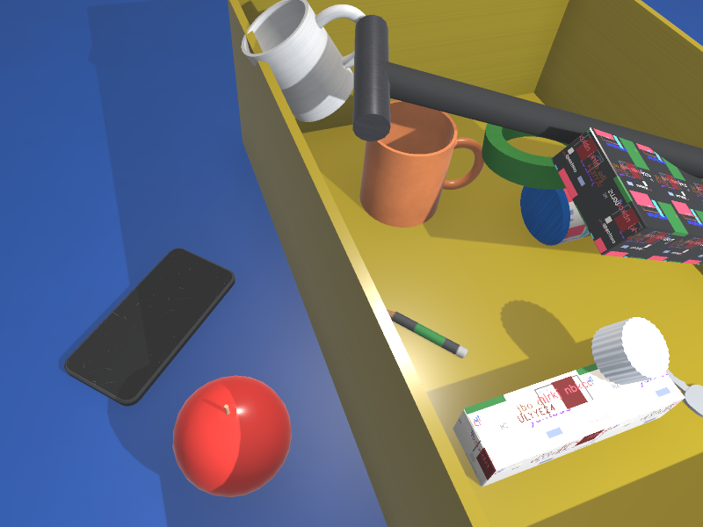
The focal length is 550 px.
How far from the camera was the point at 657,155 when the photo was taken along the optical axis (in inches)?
18.31

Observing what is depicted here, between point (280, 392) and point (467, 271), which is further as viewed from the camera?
point (467, 271)

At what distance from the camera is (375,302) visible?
0.303 metres

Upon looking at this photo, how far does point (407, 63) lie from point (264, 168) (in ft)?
0.726

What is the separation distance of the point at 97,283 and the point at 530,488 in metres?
0.406

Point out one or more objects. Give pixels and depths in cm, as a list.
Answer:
- pen [428, 334]: 47.9 cm
- box [556, 420]: 40.6 cm
- cap [630, 351]: 40.0 cm
- mug [305, 56]: 44.0 cm

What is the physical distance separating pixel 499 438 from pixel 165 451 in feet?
0.810

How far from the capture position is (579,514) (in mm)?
402

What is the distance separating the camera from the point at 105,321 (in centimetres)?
46.8

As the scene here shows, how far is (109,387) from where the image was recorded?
43.1 centimetres

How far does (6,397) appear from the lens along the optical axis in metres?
0.429

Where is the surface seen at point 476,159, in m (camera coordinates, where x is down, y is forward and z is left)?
(-0.104, 0.547, -0.125)

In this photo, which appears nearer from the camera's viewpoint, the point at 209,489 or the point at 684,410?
the point at 209,489

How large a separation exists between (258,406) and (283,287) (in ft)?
0.539

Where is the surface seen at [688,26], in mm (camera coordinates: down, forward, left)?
(-383, 889, -545)

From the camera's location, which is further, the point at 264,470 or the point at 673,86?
the point at 673,86

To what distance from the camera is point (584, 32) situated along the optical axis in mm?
627

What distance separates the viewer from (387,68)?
1.334 ft
